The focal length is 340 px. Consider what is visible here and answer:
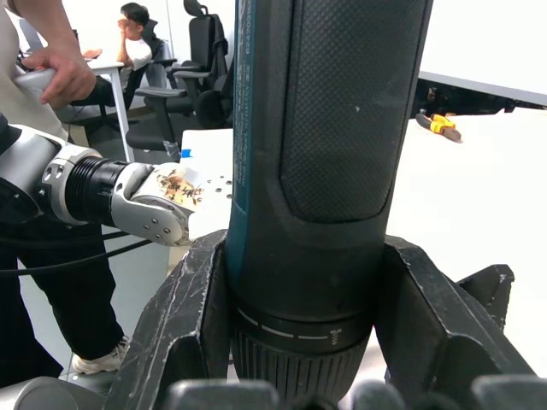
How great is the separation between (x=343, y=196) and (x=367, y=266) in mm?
19

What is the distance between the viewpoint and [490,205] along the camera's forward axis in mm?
399

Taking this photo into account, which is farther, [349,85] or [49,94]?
[49,94]

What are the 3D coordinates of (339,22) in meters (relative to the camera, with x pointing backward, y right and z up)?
(-0.055, 0.011, 0.030)

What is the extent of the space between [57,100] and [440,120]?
0.715m

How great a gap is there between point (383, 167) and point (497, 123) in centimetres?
82.8

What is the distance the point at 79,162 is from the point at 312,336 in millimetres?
250

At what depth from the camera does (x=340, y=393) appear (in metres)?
0.086

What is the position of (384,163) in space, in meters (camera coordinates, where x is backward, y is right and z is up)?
(-0.064, 0.021, 0.008)

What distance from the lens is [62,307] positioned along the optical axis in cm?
82.2

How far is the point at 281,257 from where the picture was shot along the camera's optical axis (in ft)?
0.224

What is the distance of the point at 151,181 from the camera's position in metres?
0.242

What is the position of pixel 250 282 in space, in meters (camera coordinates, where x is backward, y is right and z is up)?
(-0.074, -0.005, -0.017)

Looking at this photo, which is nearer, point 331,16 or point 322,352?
point 331,16

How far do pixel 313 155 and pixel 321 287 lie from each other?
0.028m

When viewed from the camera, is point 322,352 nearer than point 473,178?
Yes

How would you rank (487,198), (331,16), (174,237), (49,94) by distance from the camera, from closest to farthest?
(331,16) → (174,237) → (487,198) → (49,94)

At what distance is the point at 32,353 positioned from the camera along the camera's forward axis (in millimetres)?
760

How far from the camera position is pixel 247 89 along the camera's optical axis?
62 mm

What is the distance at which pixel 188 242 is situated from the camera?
0.845 ft

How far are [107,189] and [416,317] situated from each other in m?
0.236

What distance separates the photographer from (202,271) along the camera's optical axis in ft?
0.226

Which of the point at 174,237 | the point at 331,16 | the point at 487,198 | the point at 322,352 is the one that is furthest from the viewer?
the point at 487,198
